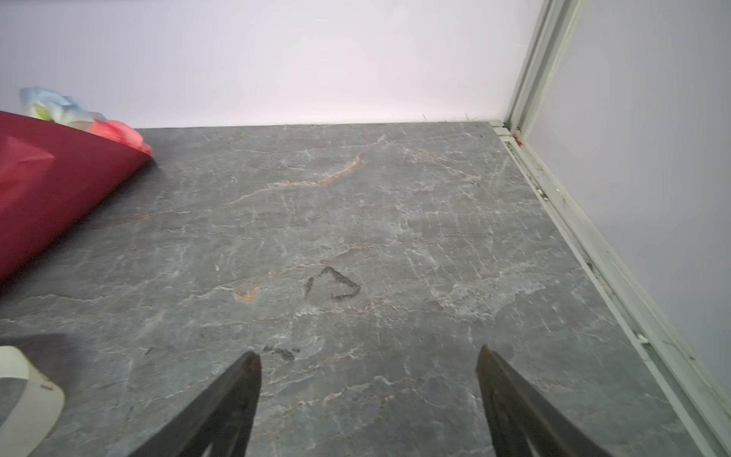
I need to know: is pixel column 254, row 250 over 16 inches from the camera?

no

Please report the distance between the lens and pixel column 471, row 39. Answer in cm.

38.9 centimetres from the camera.

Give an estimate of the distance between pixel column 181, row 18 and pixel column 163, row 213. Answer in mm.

Approximately 281 millimetres.

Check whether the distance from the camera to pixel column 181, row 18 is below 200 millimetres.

no

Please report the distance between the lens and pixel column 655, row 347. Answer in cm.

Approximately 20.9 centimetres.

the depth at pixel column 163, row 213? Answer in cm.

The depth is 30.1 centimetres.

